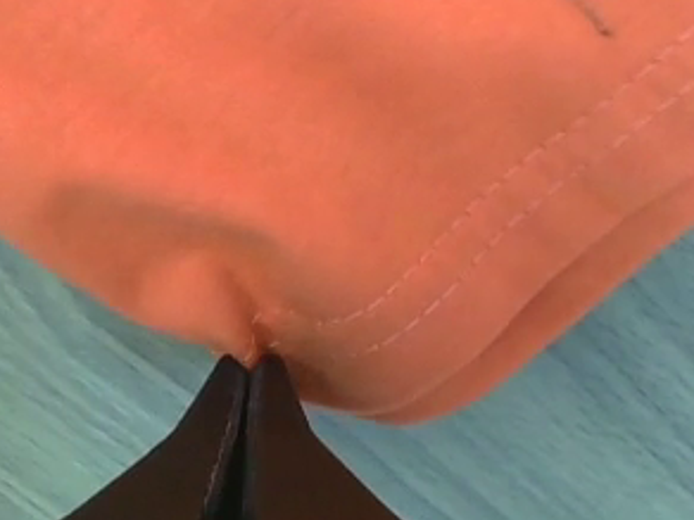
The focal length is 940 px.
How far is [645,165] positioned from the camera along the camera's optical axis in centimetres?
13.7

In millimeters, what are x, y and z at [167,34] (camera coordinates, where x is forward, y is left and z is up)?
(129, 25, 31)

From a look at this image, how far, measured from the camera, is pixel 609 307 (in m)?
0.154

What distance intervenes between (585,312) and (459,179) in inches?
1.21

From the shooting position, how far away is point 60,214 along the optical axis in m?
0.138

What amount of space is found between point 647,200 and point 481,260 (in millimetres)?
25

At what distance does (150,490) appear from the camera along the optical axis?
92 mm

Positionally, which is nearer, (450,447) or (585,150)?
(585,150)

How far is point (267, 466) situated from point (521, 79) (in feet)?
0.219

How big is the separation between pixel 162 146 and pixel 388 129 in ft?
0.107

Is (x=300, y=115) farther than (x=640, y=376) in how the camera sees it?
No

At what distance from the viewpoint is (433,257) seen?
0.471 feet

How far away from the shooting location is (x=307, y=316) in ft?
0.485

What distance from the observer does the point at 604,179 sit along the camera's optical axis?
138 millimetres

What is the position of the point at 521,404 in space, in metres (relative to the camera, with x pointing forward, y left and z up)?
(0.163, -0.030, -0.025)

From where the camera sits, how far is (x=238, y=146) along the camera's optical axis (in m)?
0.135

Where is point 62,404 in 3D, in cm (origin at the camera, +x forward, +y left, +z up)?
(16.2, 5.0, -2.5)

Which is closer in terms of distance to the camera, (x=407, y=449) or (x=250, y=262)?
(x=250, y=262)

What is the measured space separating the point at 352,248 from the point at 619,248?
1.58 inches

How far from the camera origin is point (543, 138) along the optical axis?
0.450 ft

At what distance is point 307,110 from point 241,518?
0.213 ft
